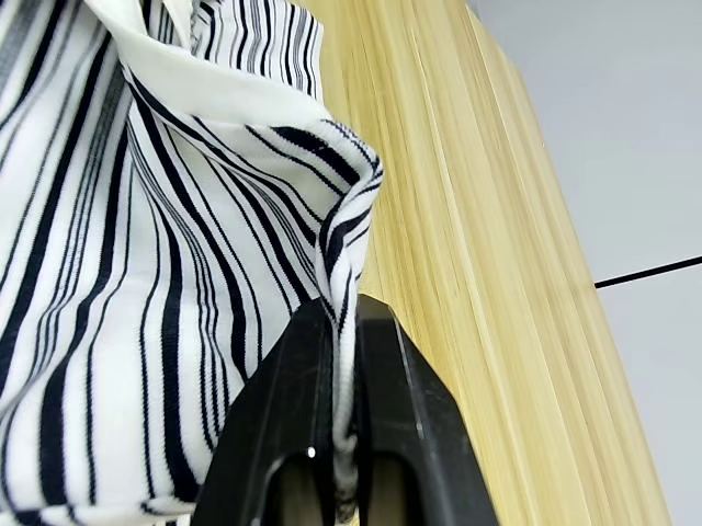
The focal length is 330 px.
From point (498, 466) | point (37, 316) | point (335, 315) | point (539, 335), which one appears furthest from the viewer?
point (539, 335)

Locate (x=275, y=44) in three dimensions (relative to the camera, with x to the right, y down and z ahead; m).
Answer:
(-0.048, -0.156, 0.220)

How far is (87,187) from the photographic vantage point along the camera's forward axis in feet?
0.41

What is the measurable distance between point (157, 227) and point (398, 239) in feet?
0.56

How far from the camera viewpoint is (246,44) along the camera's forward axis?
20.2 centimetres

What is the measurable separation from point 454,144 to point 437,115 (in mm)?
39

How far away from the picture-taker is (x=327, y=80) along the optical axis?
25.6 cm

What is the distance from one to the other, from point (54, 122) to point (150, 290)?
7.3 centimetres

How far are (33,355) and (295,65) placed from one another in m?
0.22

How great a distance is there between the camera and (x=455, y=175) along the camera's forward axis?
376 mm

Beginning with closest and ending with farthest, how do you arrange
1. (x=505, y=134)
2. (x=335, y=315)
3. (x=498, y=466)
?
(x=335, y=315) < (x=498, y=466) < (x=505, y=134)

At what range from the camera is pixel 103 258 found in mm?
120

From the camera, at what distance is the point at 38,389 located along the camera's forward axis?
9.5 cm

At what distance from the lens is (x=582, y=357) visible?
1.586ft

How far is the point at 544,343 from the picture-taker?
399mm

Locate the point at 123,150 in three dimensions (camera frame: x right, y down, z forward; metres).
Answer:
(-0.092, -0.053, 0.136)

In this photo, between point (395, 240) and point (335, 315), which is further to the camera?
point (395, 240)

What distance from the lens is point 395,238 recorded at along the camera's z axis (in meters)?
0.26

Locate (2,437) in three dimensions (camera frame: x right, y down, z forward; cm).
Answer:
(-9.4, 4.3, 8.8)

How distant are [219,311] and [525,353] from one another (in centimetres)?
33.2

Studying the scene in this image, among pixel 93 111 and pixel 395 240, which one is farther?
pixel 395 240

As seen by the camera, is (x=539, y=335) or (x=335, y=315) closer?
(x=335, y=315)

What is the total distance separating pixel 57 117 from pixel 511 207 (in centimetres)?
49.0
